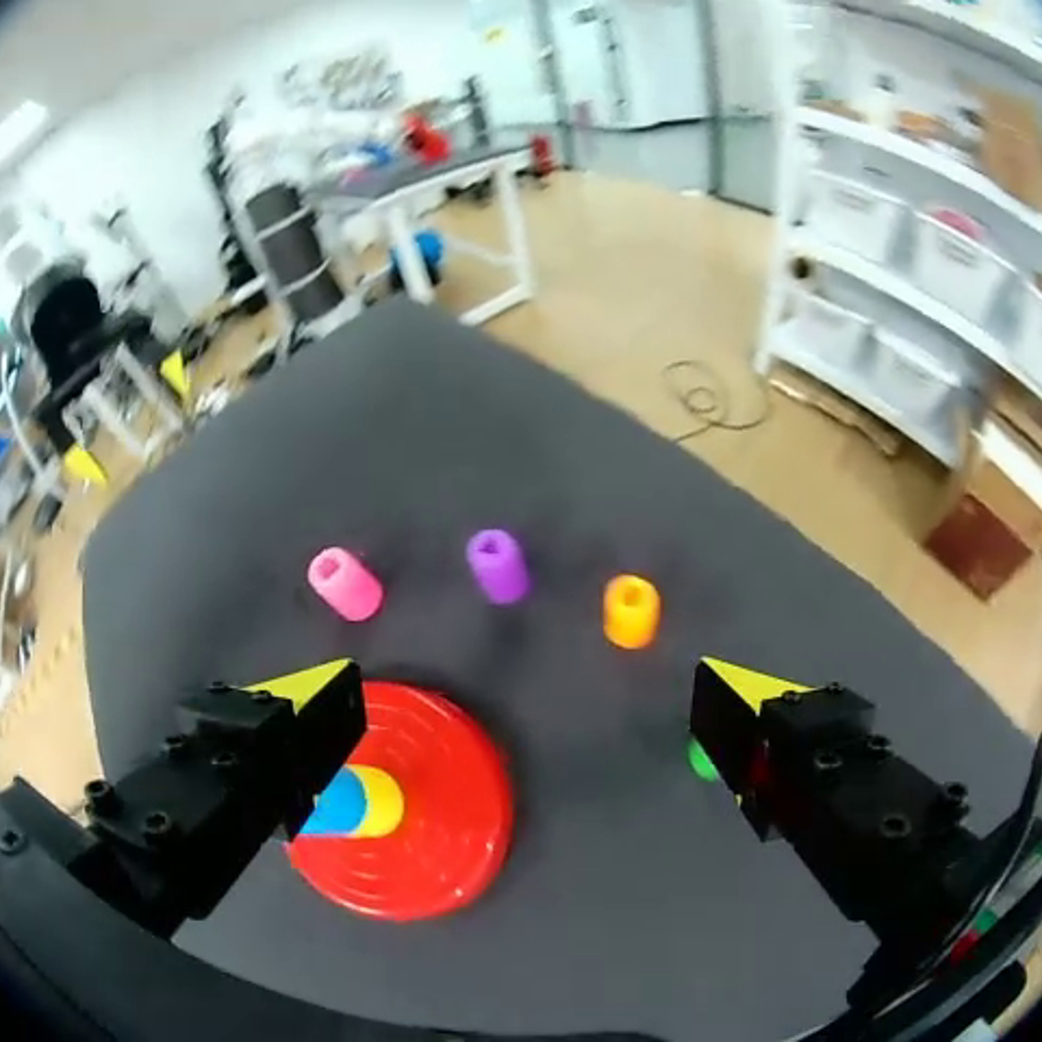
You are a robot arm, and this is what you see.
<question>Give an estimate of the distance between the pink cylinder near (339, 576) and the orange cylinder near (628, 598).</question>
<answer>19.8 cm.</answer>
<question>6.3 cm of clearance, enough for the orange cylinder near (628, 598)? Write 1 for yes and 0 for no.</question>
<answer>1</answer>
<question>Depth of the pink cylinder near (339, 576) from the viewer?</question>
<answer>30.1 cm.</answer>
